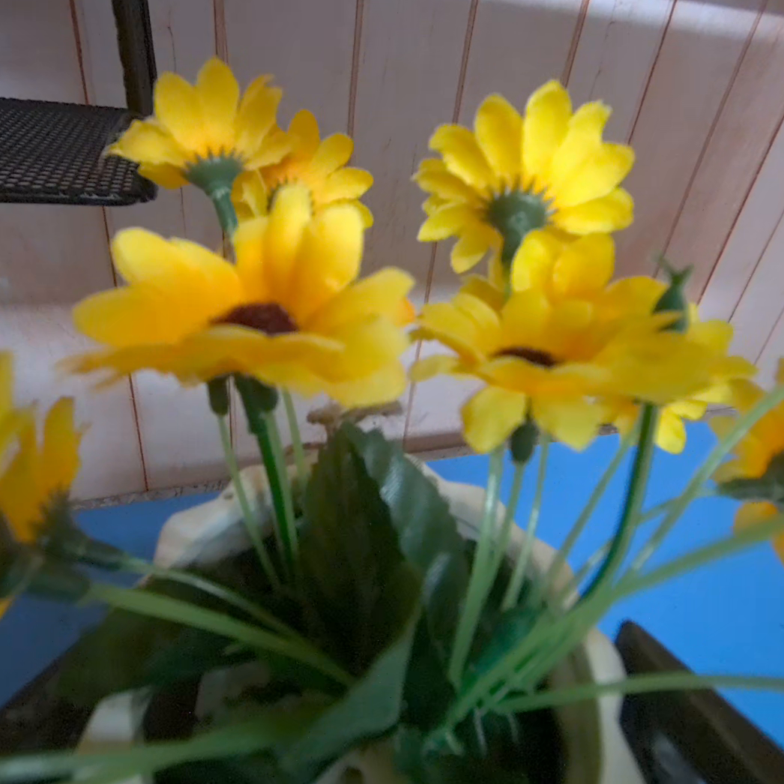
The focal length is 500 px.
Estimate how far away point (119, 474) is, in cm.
36.5
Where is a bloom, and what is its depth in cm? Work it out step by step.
Location: (569, 172)
Opposite edges: (429, 196), (620, 144)
Apparent span = sqrt((620 - 429)^2 + (196 - 144)^2) = 198 px
Physical span ≈ 5.0 cm
Depth = focal length * physical span / apparent span = 500 * 5.0 / 198 = 12.6 cm
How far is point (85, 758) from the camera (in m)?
0.063
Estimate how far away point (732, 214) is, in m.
0.416
